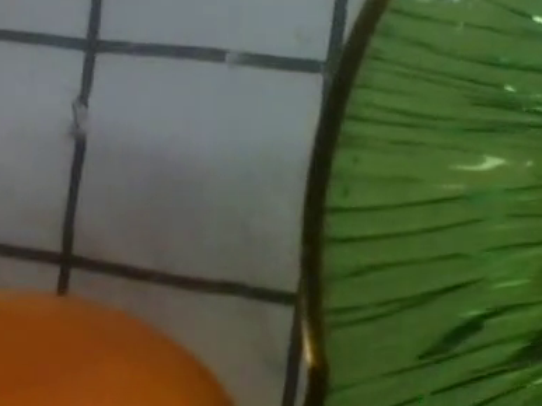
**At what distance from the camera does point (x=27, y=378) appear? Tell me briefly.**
Looks like 18.2 centimetres.

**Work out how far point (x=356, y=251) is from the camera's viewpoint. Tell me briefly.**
The camera is 17.3 centimetres from point (x=356, y=251).

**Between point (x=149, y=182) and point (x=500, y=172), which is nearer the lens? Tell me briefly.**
It's point (x=500, y=172).

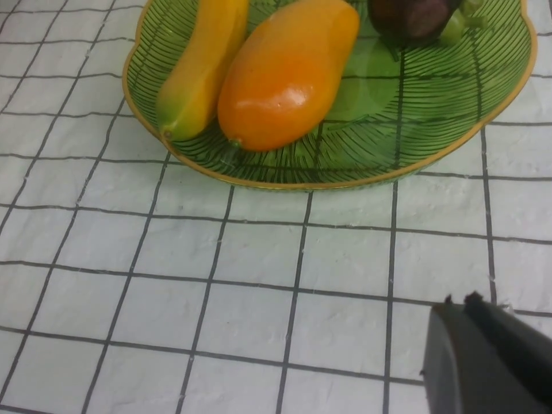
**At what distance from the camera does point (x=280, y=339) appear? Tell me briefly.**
Looks like 25.8 centimetres.

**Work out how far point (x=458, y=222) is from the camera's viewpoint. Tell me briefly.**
The camera is 28.1 centimetres from point (x=458, y=222).

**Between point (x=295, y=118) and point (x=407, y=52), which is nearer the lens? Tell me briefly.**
It's point (x=295, y=118).

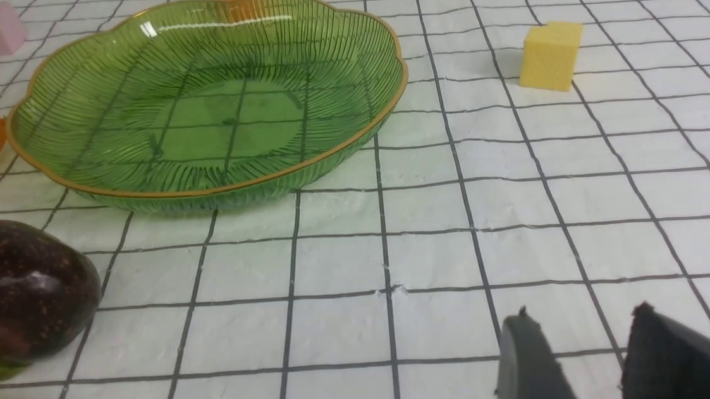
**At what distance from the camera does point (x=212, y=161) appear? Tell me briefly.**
Looks like 36.5 centimetres.

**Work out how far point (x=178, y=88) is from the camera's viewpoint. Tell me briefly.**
The camera is 44.1 centimetres from point (x=178, y=88).

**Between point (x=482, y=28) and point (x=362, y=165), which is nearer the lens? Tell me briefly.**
It's point (x=362, y=165).

